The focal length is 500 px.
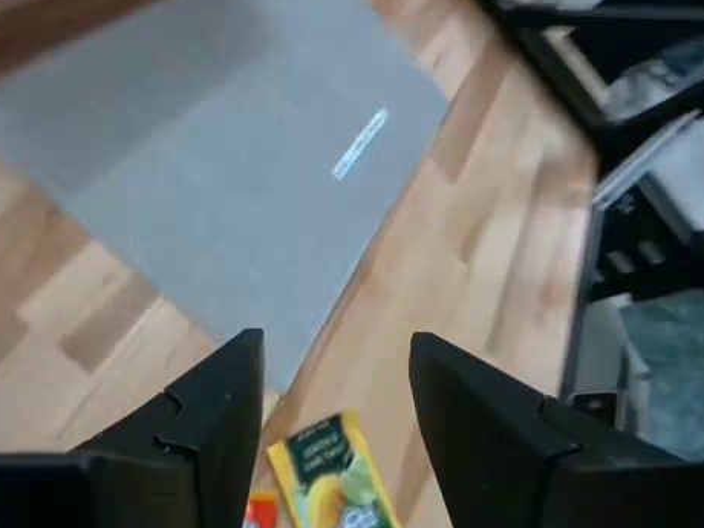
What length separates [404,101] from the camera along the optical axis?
460mm

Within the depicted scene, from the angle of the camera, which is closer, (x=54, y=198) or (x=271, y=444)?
(x=54, y=198)

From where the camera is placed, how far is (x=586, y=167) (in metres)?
0.677

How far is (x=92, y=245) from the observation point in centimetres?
23.8

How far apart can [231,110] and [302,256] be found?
0.356 feet

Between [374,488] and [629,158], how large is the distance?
55.8cm

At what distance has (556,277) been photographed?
524 mm

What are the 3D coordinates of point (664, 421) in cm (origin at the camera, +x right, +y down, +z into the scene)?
(136.0, 69.1, 228.7)

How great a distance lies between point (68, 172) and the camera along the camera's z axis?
9.53 inches

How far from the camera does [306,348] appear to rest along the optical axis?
0.301m

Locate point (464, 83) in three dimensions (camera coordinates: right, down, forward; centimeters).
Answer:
(11.8, -19.3, 54.5)

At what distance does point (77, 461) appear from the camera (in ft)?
0.107

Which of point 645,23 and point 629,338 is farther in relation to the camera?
point 629,338

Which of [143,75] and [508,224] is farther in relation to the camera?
[508,224]

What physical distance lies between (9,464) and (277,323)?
0.866 ft

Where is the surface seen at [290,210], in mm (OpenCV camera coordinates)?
(-42, -36, 329)

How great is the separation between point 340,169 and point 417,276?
0.100 metres

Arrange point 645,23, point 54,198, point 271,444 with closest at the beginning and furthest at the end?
point 54,198 → point 271,444 → point 645,23

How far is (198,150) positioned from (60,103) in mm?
79

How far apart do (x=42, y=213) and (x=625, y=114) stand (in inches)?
28.81

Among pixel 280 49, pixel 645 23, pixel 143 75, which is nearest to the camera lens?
pixel 143 75

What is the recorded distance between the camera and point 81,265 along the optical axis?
23.1 centimetres

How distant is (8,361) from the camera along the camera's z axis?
0.651 ft
